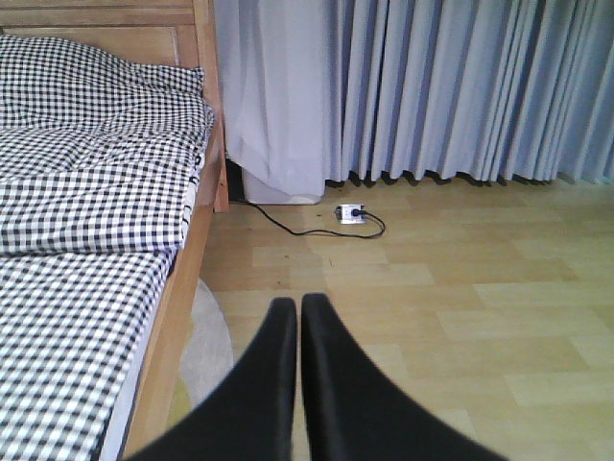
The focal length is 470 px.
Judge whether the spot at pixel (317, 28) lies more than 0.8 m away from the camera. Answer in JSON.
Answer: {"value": true}
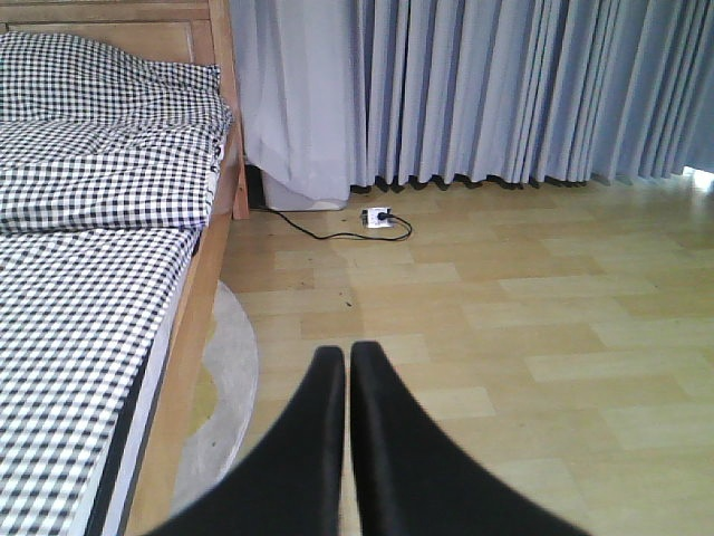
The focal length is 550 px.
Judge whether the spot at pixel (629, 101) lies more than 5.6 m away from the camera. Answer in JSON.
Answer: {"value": false}
